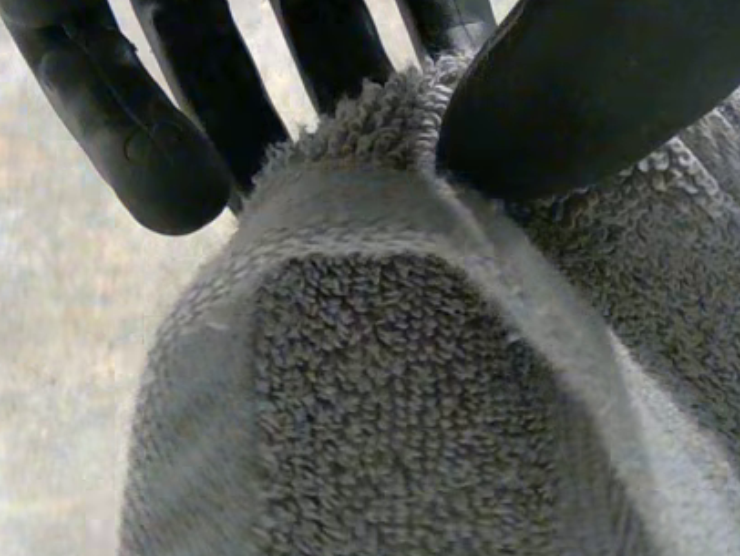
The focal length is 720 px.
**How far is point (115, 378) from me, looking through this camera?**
~61.1 cm

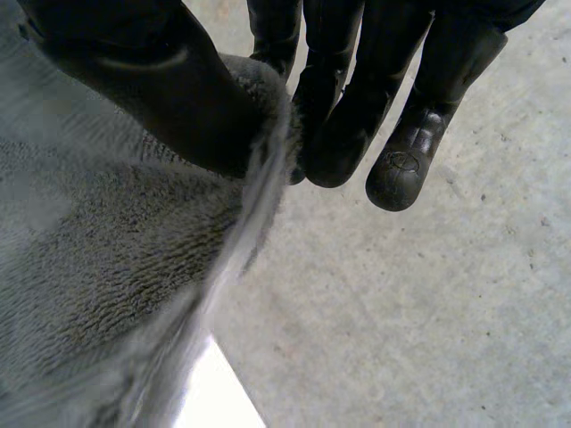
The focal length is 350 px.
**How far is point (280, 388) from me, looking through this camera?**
~70.6 cm

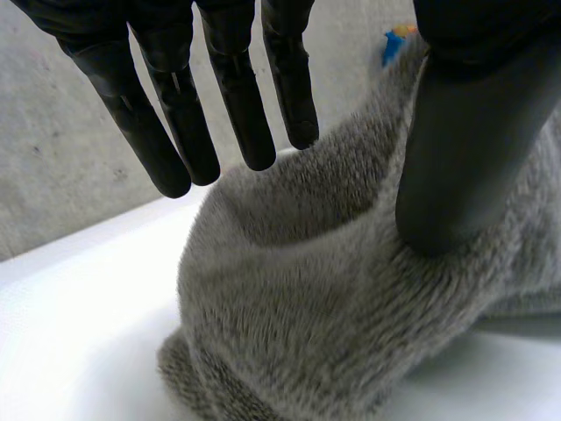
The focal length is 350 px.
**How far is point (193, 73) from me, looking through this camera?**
~74.4 cm

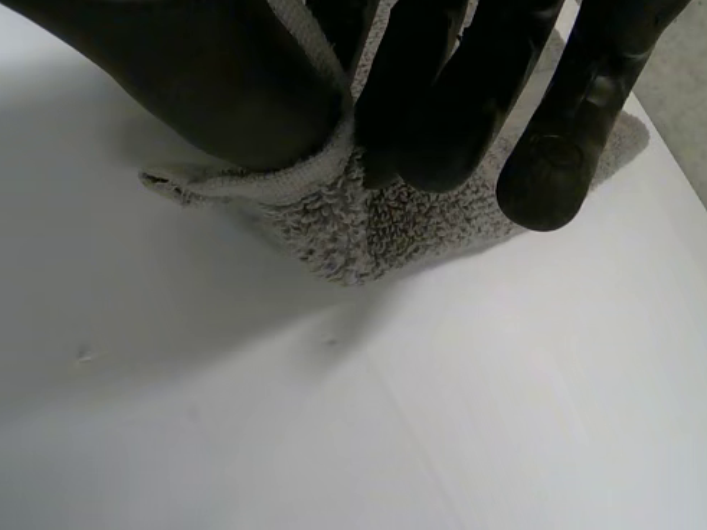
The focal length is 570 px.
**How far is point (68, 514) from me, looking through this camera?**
~10.6 cm

